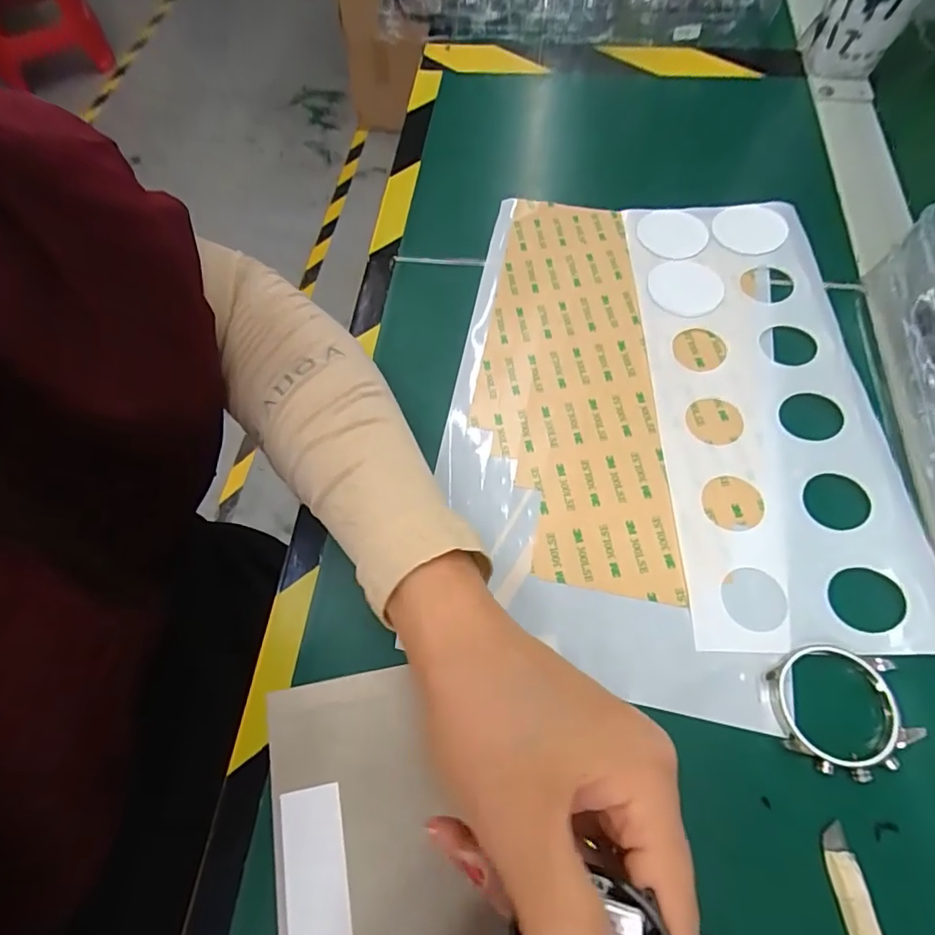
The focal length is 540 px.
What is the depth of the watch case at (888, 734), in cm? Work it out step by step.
Opposite edges: (797, 648), (870, 781)
Actual span ≈ 6.2 cm
Apparent span = √((870 − 797)² + (781 − 648)²) = 152 px
Depth = focal length × actual span ÷ apparent span = 540 × 6.2 ÷ 152 = 22.0 cm
